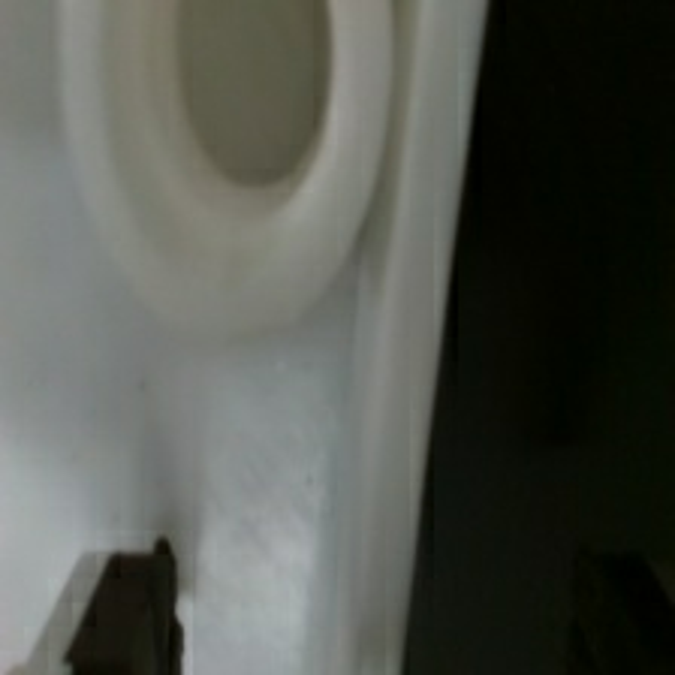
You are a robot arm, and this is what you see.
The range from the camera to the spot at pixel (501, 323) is 0.082 m.
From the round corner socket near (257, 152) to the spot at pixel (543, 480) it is 0.062 m.
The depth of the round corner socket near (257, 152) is 0.083 m.
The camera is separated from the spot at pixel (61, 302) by 0.085 m.
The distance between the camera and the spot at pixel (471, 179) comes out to 0.076 m.
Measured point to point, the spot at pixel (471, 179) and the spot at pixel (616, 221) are 0.025 m apart.
